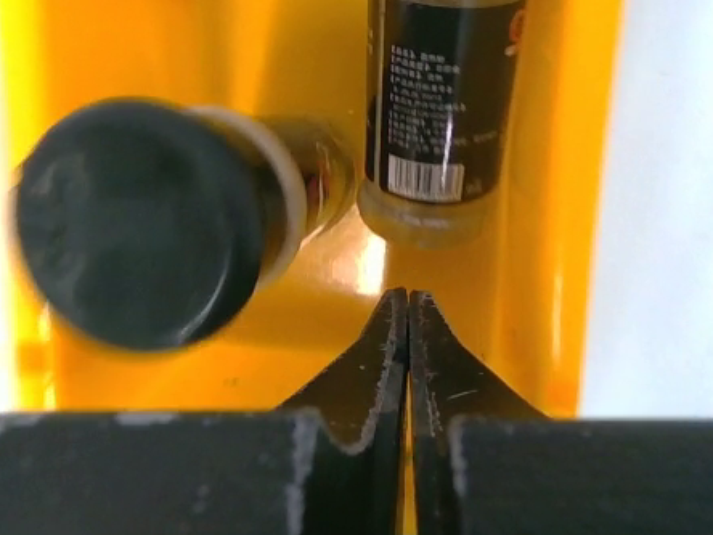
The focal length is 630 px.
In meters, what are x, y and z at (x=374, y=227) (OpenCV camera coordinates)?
(0.005, -0.010, 0.162)

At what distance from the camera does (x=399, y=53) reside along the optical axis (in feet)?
0.426

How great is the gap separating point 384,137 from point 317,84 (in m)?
0.058

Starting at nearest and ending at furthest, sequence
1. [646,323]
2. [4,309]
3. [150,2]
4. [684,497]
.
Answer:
[684,497], [150,2], [646,323], [4,309]

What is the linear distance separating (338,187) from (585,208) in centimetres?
6.8

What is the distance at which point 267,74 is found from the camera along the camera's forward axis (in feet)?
0.645

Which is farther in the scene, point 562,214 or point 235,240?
point 562,214

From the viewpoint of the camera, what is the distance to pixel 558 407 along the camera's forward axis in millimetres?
130

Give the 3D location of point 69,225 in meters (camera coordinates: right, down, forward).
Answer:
(-0.045, -0.007, 0.102)

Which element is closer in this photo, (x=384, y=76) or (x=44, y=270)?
(x=44, y=270)

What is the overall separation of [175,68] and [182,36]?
0.42 inches

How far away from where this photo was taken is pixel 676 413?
0.204 m

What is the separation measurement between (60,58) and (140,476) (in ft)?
0.405

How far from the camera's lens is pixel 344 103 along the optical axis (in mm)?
193

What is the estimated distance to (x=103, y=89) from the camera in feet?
0.484

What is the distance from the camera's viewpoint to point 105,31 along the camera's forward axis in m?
0.146

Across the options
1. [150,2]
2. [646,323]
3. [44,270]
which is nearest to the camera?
[44,270]

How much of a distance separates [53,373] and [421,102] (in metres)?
0.100

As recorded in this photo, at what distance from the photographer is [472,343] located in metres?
0.203

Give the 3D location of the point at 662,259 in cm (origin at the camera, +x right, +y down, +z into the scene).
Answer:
(9.8, -0.2, 19.3)

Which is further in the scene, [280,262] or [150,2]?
[150,2]

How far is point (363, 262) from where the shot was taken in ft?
0.666

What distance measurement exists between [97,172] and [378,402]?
55 millimetres
